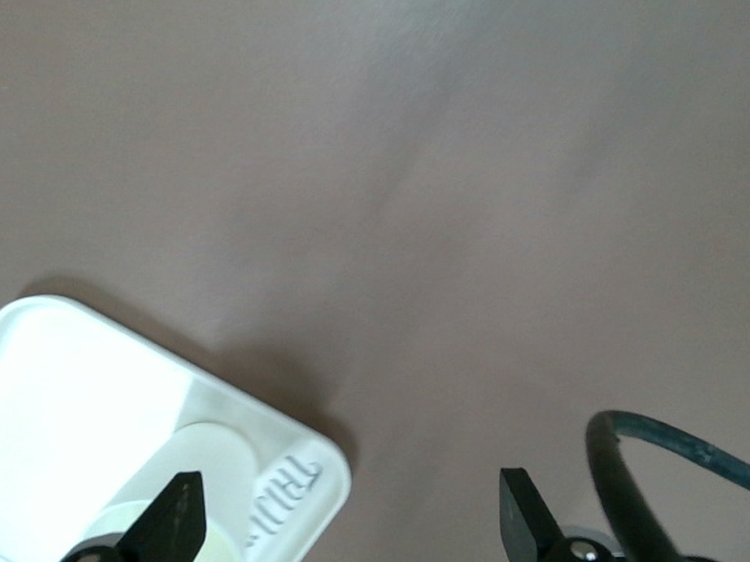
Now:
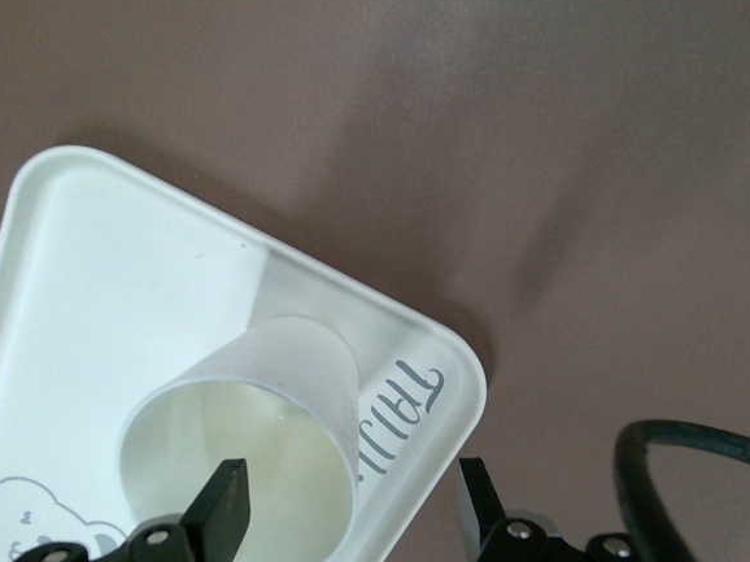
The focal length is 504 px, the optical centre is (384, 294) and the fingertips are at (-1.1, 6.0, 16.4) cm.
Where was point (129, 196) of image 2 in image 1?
[87, 332]
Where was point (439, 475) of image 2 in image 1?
[313, 540]
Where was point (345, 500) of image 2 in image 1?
out of view
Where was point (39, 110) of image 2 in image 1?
[19, 264]
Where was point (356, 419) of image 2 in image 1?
[251, 498]
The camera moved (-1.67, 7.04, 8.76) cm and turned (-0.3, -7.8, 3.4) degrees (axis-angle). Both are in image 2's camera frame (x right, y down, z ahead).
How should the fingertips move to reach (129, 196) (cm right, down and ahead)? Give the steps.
Same point in image 1: (87, 332)
Lens distortion: small
Corrected for the turn = (87, 332) rotated by (0.3, 7.8, -3.4) degrees = (176, 341)
Shift in y = 341 − 196 = 145 px
Pixels from centre = 341 − 294 = 47 px
Depth = (focal length × move down − pixels from centre × move ahead) / shift = (504 × 7.04 − 47 × 8.76) / 145 = (3548.16 − 411.72) / 145 = 3136.44 / 145 = 21.6 cm
Right of the camera = (x − centre x) × depth / focal length = (129 − 384) × 21.6 / 504 = -10.9 cm
Down from the camera = (y − centre y) × depth / focal length = (196 − 294) × 21.6 / 504 = -4.2 cm
From the fingertips = (right, down, depth) − fingertips = (-10.9, -4.2, 21.6) − (-1.1, 6.0, 16.4) = (-9.8, -10.2, 5.2) cm
Between the fingers? no
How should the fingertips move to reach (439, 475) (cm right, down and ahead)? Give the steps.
Same point in image 1: (313, 540)
Lens distortion: small
Corrected for the turn = (313, 540) rotated by (0.3, 7.8, -3.4) degrees = (397, 537)
Shift in y = 537 − 475 = 62 px
Pixels from centre = 537 − 294 = 243 px
Depth = (focal length × move down − pixels from centre × move ahead) / shift = (504 × 7.04 − 243 × 8.76) / 62 = (3548.16 − 2128.68) / 62 = 1419.48 / 62 = 22.9 cm
Right of the camera = (x − centre x) × depth / focal length = (439 − 384) × 22.9 / 504 = 2.5 cm
Down from the camera = (y − centre y) × depth / focal length = (475 − 294) × 22.9 / 504 = 8.2 cm
From the fingertips = (right, down, depth) − fingertips = (2.5, 8.2, 22.9) − (-1.1, 6.0, 16.4) = (3.6, 2.2, 6.5) cm
Between the fingers? no
